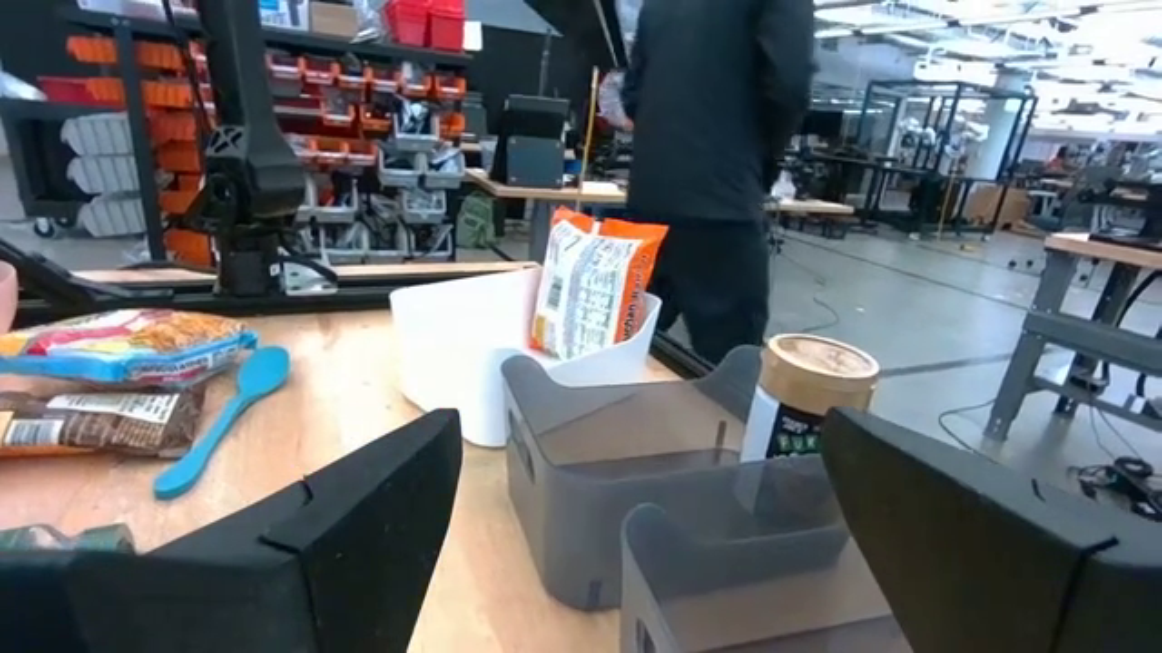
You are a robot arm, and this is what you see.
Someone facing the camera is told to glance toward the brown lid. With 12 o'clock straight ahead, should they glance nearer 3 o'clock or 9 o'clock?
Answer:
9 o'clock
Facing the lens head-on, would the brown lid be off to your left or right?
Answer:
left
